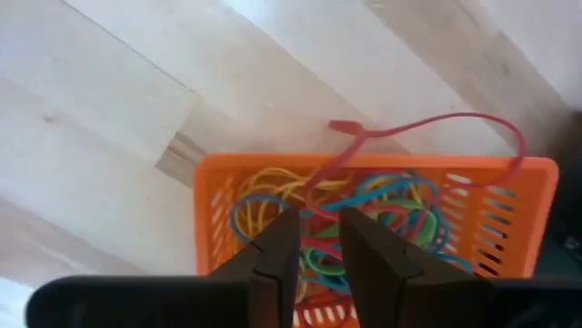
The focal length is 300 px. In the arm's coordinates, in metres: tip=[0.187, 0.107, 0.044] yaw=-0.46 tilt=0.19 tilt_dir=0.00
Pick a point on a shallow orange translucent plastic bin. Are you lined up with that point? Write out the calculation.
Shallow orange translucent plastic bin: pixel (496, 214)
Spot straight below the gripper: (298, 179)
Gap right in the image ≈ 0.101 m
Gap up in the image ≈ -0.018 m
Image right, in the arm's axes = (cos(yaw), sin(yaw)) = (cos(-0.46), sin(-0.46)) = (0.896, -0.444)
Image up, in the arm's axes = (-sin(yaw), cos(yaw)) = (0.444, 0.896)
Move = gap right * image right + gap up * image up = 0.101 * (0.896, -0.444) + (-0.018) * (0.444, 0.896) = (0.083, -0.061) m
Goal = tip + move = (0.187, 0.107) + (0.083, -0.061) = (0.270, 0.046) m
Distance to move = sqrt(0.083^2 + (-0.061)^2) = 0.103 m
Lined up (within 0.02 m)? 0.103 >= 0.02, so no
